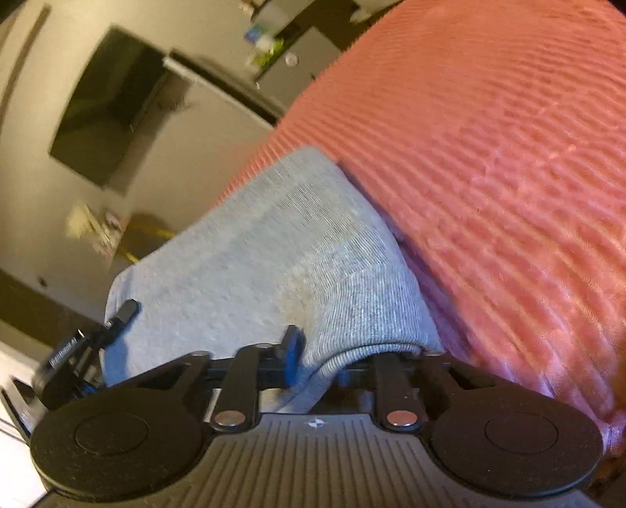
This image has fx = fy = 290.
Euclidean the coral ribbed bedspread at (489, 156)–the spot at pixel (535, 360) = 14.5 centimetres
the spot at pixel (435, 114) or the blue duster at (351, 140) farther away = Blue duster not visible
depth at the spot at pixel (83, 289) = 210.8 centimetres
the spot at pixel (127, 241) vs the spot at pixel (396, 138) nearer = The spot at pixel (396, 138)
